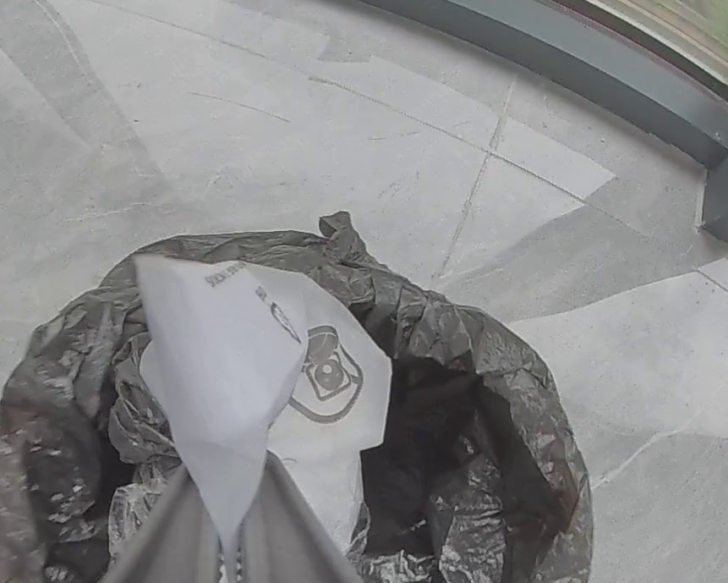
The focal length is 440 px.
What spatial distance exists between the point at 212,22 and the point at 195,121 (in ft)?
0.435

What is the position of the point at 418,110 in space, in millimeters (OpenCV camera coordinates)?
(60, -175, 422)

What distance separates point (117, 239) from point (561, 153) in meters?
0.448

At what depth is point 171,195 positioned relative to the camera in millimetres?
383

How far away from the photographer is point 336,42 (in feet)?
1.390

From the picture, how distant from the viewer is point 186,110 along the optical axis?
1.298 feet

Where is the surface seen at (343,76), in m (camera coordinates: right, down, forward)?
(-0.012, -0.216, 0.419)

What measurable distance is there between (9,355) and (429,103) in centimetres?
49.4

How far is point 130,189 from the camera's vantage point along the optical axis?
14.87 inches

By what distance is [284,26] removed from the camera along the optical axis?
42.1cm

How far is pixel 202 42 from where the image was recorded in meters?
0.408

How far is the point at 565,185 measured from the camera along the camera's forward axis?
42.9cm

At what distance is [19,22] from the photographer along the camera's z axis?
0.387 meters

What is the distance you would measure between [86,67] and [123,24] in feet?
0.232

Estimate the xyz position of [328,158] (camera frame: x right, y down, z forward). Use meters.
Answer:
(-0.030, -0.124, 0.405)

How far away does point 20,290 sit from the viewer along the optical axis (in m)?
0.350

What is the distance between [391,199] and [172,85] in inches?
10.18

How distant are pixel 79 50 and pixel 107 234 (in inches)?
9.74
